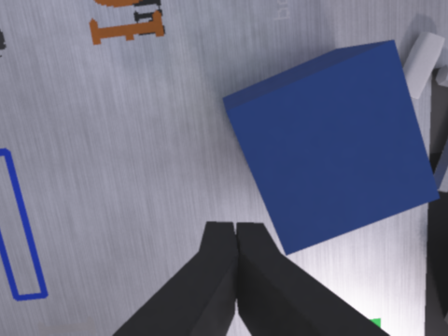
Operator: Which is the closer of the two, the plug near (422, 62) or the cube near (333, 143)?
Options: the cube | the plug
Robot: the cube
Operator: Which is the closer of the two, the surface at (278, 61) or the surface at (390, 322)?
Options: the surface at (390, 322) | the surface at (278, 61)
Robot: the surface at (278, 61)
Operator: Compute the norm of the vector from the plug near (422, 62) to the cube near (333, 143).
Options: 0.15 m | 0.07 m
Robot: 0.07 m
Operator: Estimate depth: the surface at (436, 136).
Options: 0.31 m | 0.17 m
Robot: 0.17 m
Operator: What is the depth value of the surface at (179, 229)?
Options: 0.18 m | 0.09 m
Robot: 0.18 m
